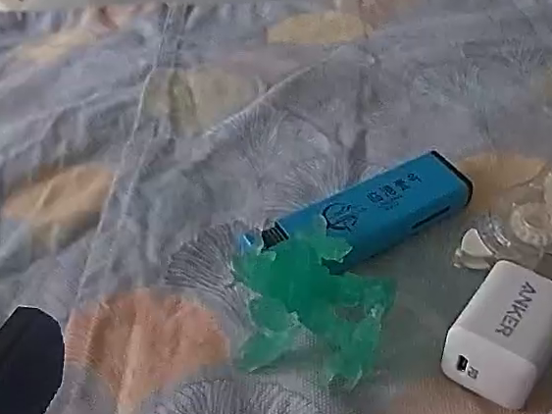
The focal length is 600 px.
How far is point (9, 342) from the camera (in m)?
0.089
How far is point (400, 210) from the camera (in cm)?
19.9
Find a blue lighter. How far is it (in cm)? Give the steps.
Position in the image: (394, 203)
Edges: (344, 189), (374, 256)
Size in pixels = √((374 - 344)² + (256 - 189)²) = 73 px
Real size ≈ 2.5 cm
Distance = focal length × real size / size in pixels = 600 × 2.5 / 73 = 20.5 cm
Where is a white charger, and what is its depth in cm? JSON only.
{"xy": [503, 340], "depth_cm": 14.0}
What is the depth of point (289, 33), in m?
0.322
